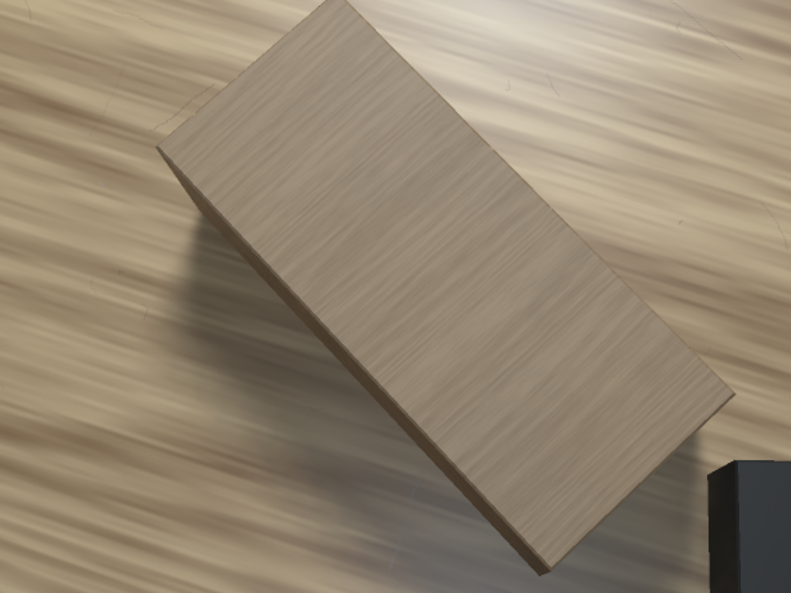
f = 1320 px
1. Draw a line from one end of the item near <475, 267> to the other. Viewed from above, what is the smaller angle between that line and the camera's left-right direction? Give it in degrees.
48°
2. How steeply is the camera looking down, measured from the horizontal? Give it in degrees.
76°
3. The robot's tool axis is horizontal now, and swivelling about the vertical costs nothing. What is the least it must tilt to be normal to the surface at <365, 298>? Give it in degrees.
90°
